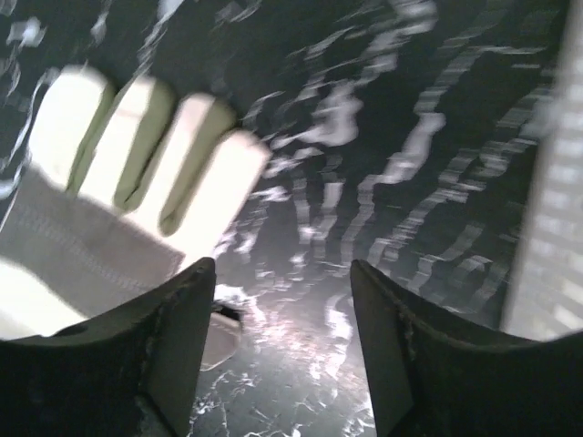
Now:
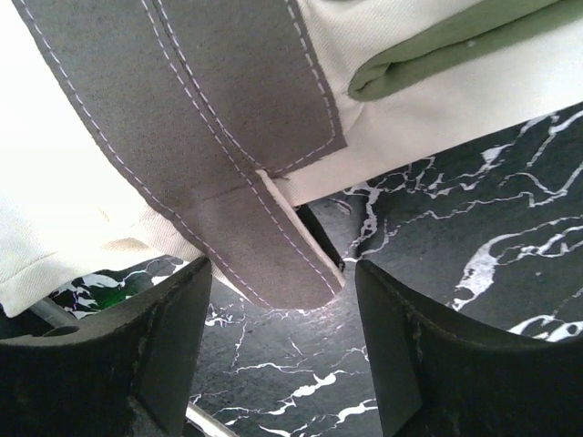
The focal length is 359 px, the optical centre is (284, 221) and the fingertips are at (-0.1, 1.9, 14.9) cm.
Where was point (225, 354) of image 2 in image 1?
[219, 433]
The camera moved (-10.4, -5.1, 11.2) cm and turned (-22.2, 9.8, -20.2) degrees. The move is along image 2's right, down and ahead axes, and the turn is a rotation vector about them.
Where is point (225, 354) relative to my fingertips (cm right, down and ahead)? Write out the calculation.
In image 1: (219, 433)
Lens distortion: small
With the camera's turn undone = (219, 433) rotated by (22.2, -9.8, 20.2) degrees = (123, 241)
Disparity in y = 241 - 354 = -113 px
Pixels from centre = 241 - 221 = 20 px
Depth = (focal length * move down - pixels from centre * move ahead) / disparity = (359 * (-5.1) - 20 * 11.2) / (-113) = (-1830.9 - 224) / (-113) = -2054.9 / (-113) = 18.2 cm
Right of the camera = (x - centre x) * depth / focal length = (225 - 284) * 18.2 / 359 = -3.0 cm
Down from the camera = (y - centre y) * depth / focal length = (354 - 221) * 18.2 / 359 = 6.7 cm
From the fingertips = (right, down, depth) - fingertips = (-3.0, 6.7, 18.2) - (-0.1, 1.9, 14.9) = (-2.9, 4.8, 3.3) cm
If I closed now, would that point be between the fingertips? no
